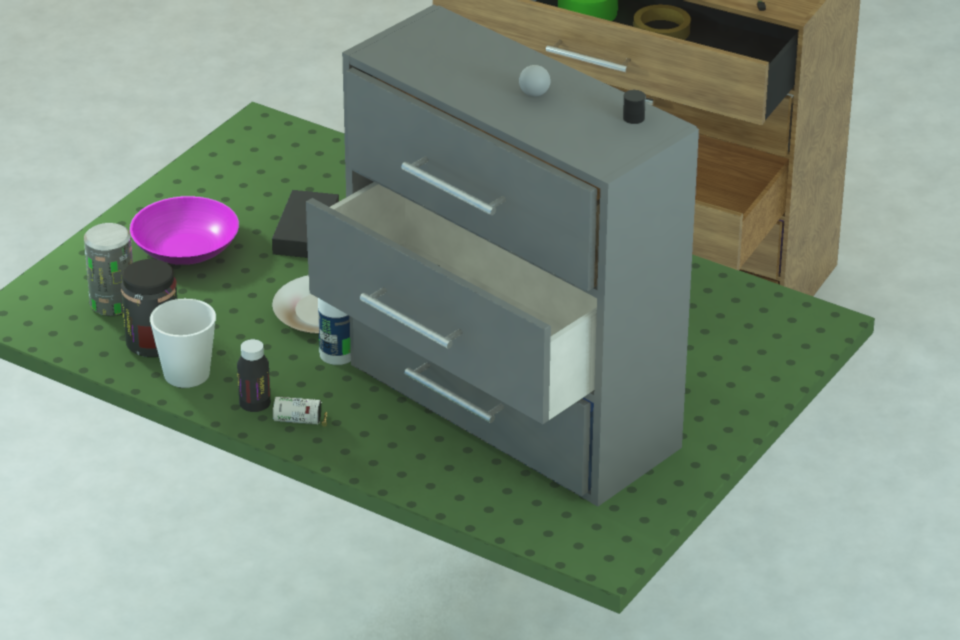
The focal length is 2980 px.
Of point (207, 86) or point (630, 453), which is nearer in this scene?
point (630, 453)

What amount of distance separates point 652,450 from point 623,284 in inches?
12.43

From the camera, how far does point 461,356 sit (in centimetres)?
382.8

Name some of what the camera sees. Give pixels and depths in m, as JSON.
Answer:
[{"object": "cup", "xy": [184, 340], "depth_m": 4.067}, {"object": "battery", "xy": [297, 410], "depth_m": 4.043}]

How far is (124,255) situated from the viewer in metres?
4.213

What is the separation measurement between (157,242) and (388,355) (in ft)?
1.672

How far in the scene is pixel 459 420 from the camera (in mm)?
4030

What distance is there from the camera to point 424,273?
3.806 metres

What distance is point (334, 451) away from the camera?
13.166 feet

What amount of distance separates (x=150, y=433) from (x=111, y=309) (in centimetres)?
92.7

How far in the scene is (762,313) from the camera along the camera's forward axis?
4.276 metres

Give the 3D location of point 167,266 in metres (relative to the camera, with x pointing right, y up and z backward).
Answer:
(-0.435, 0.075, -4.152)

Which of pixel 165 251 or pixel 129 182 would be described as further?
pixel 129 182

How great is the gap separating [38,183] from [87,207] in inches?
5.28

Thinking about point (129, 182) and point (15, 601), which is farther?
point (129, 182)

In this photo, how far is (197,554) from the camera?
4.893m

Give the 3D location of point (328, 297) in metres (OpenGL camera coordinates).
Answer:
(-0.202, 0.030, -3.977)

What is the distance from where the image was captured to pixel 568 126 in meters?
3.732
